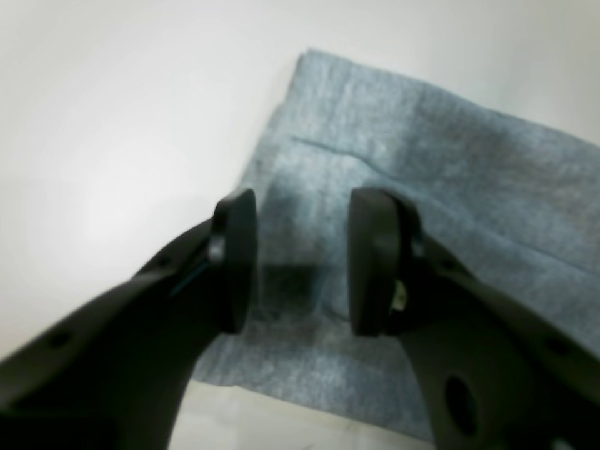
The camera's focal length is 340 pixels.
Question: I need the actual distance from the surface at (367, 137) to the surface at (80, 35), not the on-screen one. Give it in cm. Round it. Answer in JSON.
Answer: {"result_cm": 13}

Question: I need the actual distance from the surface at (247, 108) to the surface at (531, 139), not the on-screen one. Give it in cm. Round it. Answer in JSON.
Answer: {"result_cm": 14}

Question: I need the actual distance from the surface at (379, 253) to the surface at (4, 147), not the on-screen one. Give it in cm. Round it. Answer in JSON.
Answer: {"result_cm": 17}

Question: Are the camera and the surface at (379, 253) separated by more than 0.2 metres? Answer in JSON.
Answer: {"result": false}

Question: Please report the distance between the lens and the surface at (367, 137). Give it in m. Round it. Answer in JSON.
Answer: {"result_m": 0.16}

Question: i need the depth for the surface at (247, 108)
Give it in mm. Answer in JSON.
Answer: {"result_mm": 158}

